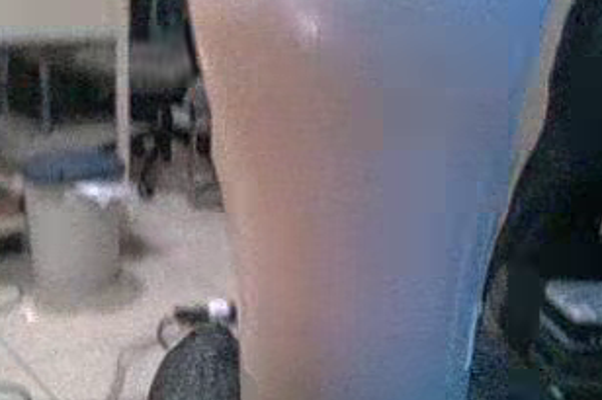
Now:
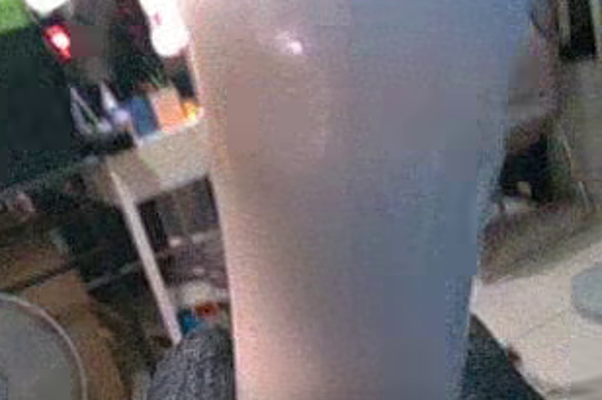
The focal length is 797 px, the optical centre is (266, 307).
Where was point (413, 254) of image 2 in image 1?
moved
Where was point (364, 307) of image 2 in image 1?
moved
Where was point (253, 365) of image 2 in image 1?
moved
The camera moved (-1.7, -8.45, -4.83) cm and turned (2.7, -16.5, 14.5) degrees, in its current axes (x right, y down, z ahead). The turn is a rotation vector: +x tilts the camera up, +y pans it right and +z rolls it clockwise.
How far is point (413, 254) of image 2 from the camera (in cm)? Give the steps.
In image 1: it moved, so can't triangulate
Depth by eye: about 6.0 cm
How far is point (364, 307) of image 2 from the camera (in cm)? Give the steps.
In image 1: it moved, so can't triangulate
Depth by eye: about 6.0 cm
